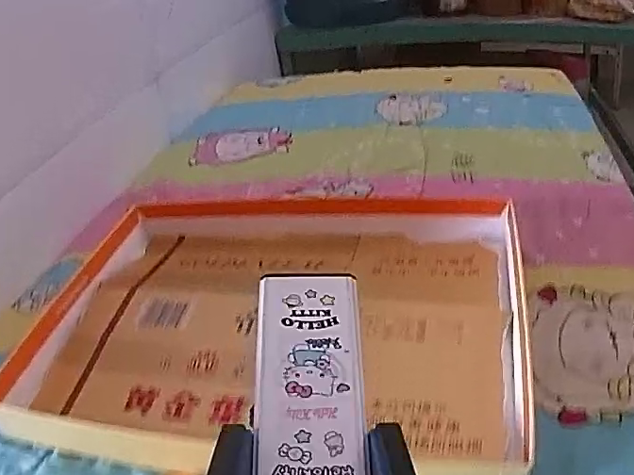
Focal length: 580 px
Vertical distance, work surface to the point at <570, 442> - 0.0 cm
